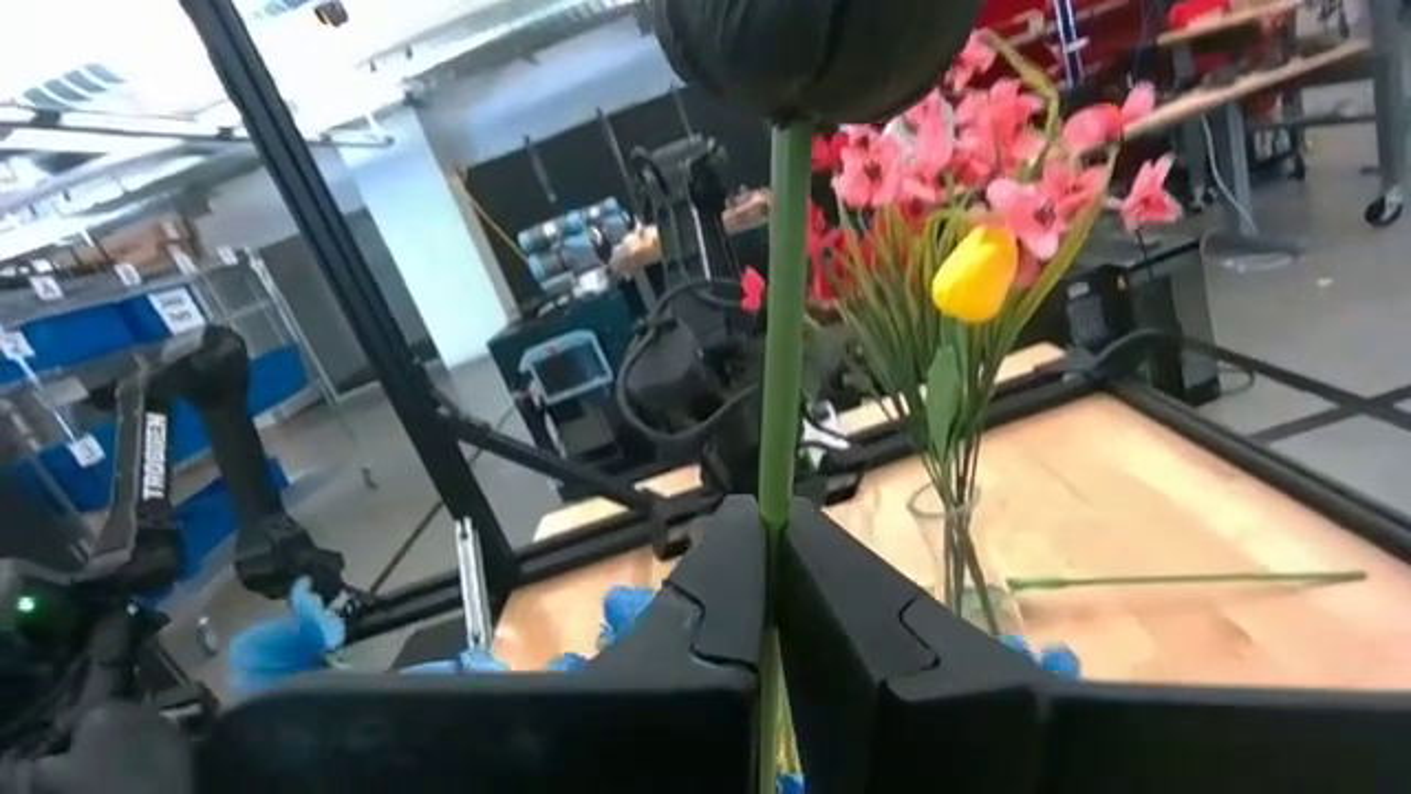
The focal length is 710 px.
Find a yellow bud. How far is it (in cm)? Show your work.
Position in the image: (973, 283)
Edges: (956, 319), (995, 228)
Span in the image = sqrt((995 - 956)^2 + (319 - 228)^2) = 99 px
True span: about 4.5 cm
Distance = focal length * true span / span in the image = 710 * 4.5 / 99 = 32.3 cm
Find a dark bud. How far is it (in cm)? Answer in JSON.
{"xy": [834, 62], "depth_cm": 8.0}
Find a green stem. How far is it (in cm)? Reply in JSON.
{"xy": [790, 153], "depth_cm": 8.8}
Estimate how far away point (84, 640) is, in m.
0.618
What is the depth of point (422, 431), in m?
0.778
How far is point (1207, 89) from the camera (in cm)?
303.5
